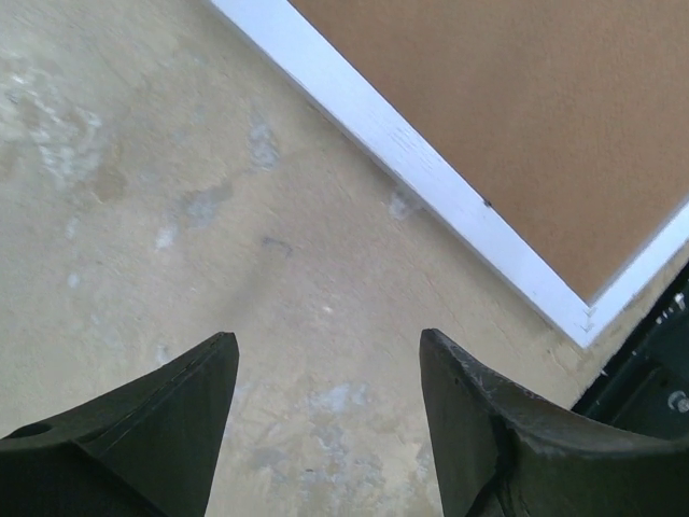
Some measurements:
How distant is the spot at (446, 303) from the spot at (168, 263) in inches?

5.4

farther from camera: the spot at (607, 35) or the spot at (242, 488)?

spot at (242, 488)

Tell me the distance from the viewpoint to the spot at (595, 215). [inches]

9.1

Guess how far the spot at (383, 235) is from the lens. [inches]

8.7

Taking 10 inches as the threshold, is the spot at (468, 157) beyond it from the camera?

No

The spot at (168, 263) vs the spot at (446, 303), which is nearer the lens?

spot at (168, 263)

